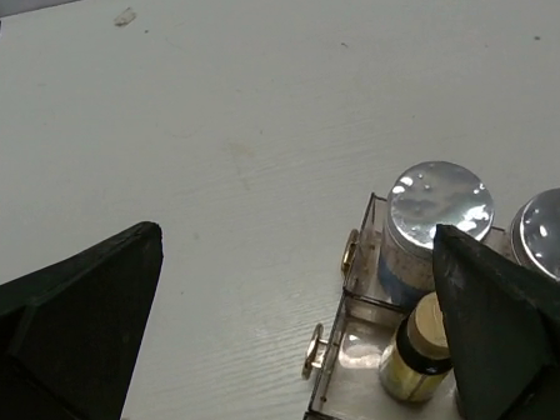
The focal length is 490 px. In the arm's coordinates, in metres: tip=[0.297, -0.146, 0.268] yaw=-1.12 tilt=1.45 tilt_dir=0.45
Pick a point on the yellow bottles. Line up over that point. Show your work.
Yellow bottles: pixel (421, 344)
Where the gripper would land: (318, 369)
Error right in the picture: about 0.052 m
Error up in the picture: about -0.006 m, ignoring height (the point only appears above the landing spot because of the viewpoint)
Picture right, in the arm's axes = (cos(yaw), sin(yaw)) = (cos(-1.12), sin(-1.12)) = (0.436, -0.900)
Picture up, in the arm's axes = (-sin(yaw), cos(yaw)) = (0.900, 0.436)
Move = error right * picture right + error up * picture up = 0.052 * (0.436, -0.900) + (-0.006) * (0.900, 0.436) = (0.017, -0.049) m
New position = tip + move = (0.297, -0.146) + (0.017, -0.049) = (0.314, -0.195) m
Length of the move = sqrt(0.017^2 + (-0.049)^2) = 0.052 m
Already lined up (within 0.02 m)? 0.052 >= 0.02, so no
